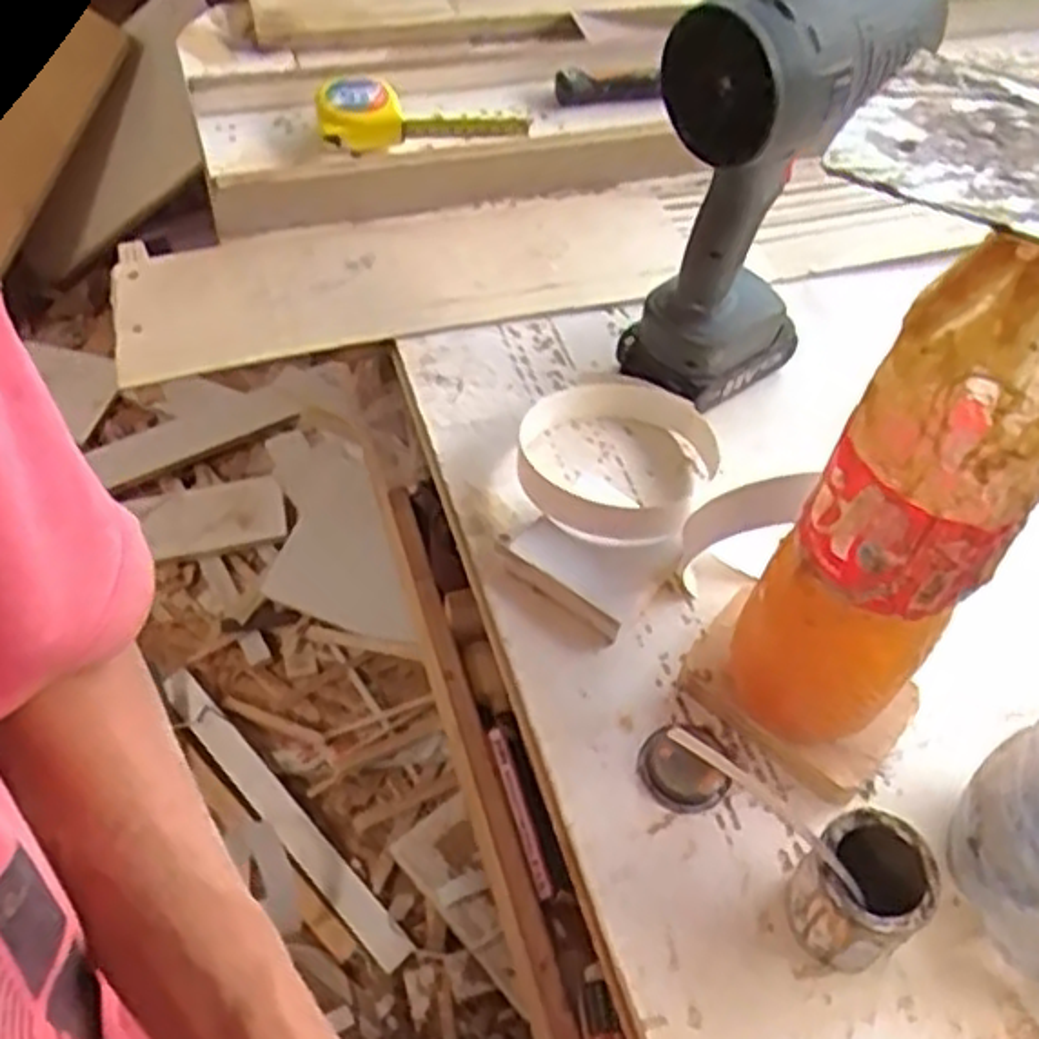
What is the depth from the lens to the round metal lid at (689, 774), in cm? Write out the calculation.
Edge pixels: (641, 780), (730, 780)
Real span parallel to the image plane ≈ 4.5 cm
Span in the image = 730 − 641 = 89 px
Focal length ≈ 1020 px
Distance = focal length × real span ÷ span in the image = 1020 × 4.5 ÷ 89 = 51.6 cm
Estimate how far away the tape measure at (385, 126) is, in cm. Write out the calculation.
Edge pixels: (316, 119), (530, 119)
Real span parallel to the image plane ≈ 16.9 cm
Span in the image = 530 − 316 = 214 px
Distance = focal length × real span ÷ span in the image = 1020 × 16.9 ÷ 214 = 80.6 cm
